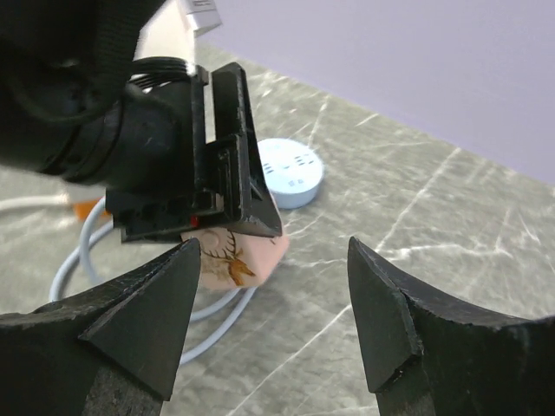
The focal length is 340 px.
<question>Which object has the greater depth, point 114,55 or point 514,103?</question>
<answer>Point 514,103</answer>
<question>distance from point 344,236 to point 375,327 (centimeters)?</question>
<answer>31.3 cm</answer>
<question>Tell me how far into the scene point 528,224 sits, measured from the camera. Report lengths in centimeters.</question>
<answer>48.1 cm</answer>
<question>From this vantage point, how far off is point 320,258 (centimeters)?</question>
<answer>38.3 cm</answer>
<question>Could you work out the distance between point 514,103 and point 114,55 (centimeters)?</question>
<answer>56.8 cm</answer>
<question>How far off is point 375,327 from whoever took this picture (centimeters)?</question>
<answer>10.0 cm</answer>
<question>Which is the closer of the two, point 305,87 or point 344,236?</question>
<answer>Point 344,236</answer>
